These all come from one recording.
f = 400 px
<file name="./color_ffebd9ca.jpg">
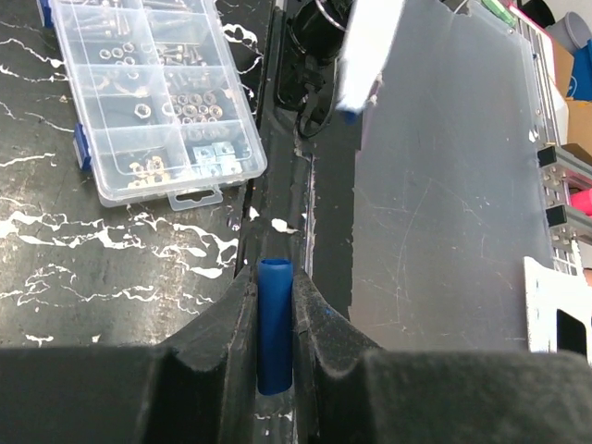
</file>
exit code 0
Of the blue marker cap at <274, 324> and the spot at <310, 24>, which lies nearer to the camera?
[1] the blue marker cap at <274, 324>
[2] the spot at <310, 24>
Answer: [1]
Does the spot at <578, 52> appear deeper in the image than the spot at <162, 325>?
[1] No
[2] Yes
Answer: [2]
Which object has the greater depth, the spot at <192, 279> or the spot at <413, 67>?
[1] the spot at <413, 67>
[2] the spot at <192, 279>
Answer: [1]
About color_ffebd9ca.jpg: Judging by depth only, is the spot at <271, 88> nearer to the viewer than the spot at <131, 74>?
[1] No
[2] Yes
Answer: [1]
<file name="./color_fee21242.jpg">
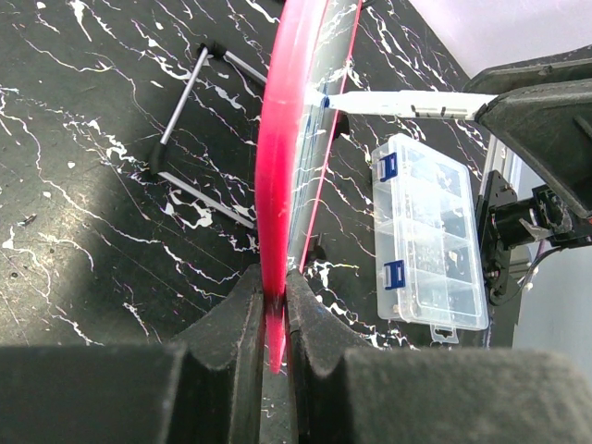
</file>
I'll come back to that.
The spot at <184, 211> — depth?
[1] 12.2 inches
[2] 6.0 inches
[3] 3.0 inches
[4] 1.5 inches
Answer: [1]
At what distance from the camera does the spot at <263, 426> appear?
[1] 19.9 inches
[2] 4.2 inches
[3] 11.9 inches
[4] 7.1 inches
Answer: [3]
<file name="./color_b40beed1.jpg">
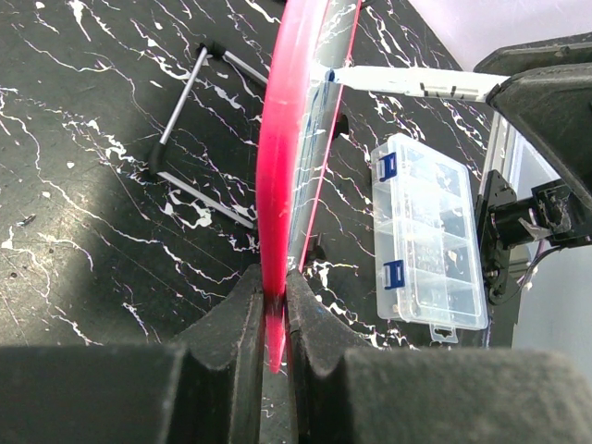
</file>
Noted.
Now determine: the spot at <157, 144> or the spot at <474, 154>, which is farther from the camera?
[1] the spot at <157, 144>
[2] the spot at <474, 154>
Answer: [2]
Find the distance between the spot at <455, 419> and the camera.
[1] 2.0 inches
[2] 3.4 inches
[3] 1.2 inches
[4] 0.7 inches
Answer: [3]
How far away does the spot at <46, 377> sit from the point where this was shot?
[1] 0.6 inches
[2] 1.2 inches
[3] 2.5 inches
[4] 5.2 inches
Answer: [2]
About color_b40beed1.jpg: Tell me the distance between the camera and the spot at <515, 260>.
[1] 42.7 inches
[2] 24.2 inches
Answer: [2]
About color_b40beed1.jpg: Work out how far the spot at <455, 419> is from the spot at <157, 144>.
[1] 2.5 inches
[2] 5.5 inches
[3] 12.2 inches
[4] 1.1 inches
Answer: [3]
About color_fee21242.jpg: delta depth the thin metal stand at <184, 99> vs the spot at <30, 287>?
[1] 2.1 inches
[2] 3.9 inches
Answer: [2]
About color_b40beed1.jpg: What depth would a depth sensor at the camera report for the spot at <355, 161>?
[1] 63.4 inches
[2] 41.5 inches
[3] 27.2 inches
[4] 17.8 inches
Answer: [4]
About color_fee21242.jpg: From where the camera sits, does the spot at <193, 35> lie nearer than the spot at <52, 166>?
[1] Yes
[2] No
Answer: [2]
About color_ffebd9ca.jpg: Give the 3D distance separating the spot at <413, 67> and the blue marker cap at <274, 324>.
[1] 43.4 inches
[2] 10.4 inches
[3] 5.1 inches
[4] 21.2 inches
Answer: [4]
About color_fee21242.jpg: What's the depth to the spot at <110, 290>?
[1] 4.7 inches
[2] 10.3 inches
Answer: [2]
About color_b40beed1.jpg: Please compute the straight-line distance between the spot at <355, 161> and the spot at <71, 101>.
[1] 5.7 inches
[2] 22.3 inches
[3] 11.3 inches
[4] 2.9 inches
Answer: [3]
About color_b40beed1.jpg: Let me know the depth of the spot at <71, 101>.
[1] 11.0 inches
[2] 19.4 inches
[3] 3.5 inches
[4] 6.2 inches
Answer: [1]
